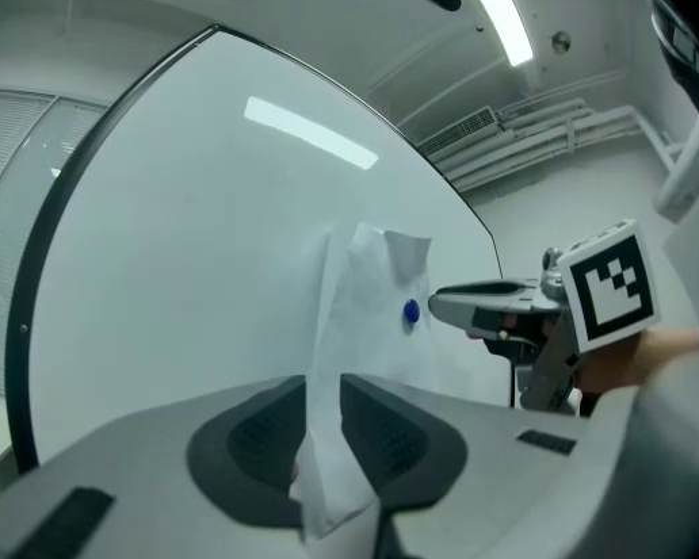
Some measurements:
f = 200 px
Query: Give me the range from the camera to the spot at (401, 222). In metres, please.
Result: Maybe 0.295 m.
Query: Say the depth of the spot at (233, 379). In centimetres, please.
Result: Looks like 11.2 cm.
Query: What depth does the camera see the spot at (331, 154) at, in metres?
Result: Around 0.229 m.
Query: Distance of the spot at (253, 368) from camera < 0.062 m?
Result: No.
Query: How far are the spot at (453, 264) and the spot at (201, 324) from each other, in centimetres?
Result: roughly 42.7 cm
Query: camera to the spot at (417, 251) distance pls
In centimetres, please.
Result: The camera is 25.7 cm from the spot at (417, 251).
